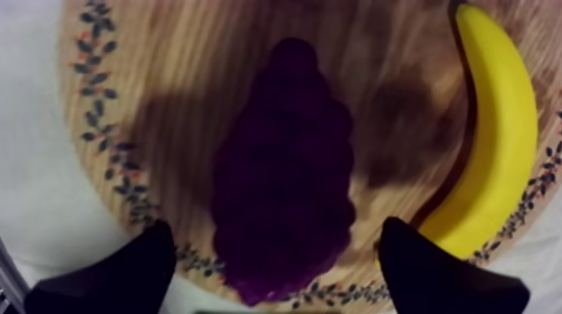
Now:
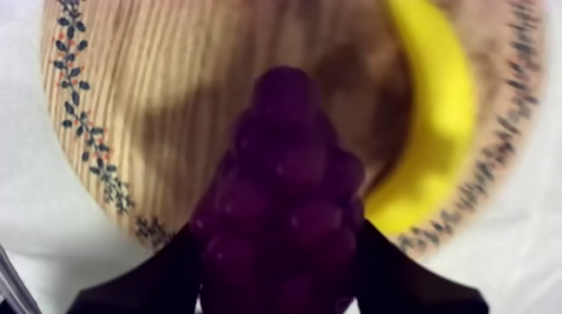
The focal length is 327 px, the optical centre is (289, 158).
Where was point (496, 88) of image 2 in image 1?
[547, 118]
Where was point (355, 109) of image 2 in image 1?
[415, 135]
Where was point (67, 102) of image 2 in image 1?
[89, 112]
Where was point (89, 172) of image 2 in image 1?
[113, 192]
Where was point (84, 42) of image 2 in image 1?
[113, 43]
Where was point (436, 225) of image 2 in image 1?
[477, 253]
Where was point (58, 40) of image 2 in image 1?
[81, 40]
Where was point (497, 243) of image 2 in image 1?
[526, 266]
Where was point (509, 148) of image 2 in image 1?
[552, 177]
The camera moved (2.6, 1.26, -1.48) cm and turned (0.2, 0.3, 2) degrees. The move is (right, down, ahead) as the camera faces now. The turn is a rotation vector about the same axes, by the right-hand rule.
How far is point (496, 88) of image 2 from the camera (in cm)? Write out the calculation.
Same point in image 1: (547, 118)
Lens distortion: too large to triangulate
Estimated depth ≈ 16.0 cm
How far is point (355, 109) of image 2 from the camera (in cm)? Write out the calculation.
Same point in image 1: (415, 135)
Lens distortion: too large to triangulate
Estimated depth ≈ 16.5 cm
